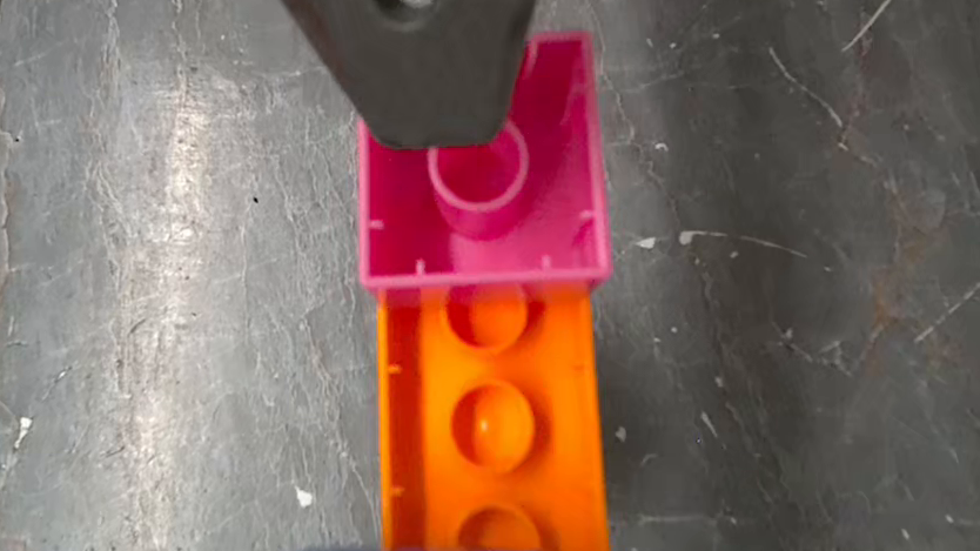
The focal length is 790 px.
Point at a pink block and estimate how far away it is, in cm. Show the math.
Position in the image: (496, 210)
Endpoints: (358, 172), (601, 160)
Apparent span = sqrt((601 - 358)^2 + (172 - 160)^2) = 243 px
True span: about 3.2 cm
Distance from the camera = focal length * true span / apparent span = 790 * 3.2 / 243 = 10.4 cm
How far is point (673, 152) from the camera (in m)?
0.255
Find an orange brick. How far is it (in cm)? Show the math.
Position in the image: (489, 357)
Endpoints: (383, 477), (602, 464)
Apparent span = sqrt((602 - 383)^2 + (477 - 464)^2) = 219 px
True span: about 3.0 cm
Distance from the camera = focal length * true span / apparent span = 790 * 3.0 / 219 = 10.8 cm
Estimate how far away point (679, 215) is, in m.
0.251
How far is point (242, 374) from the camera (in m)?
0.249
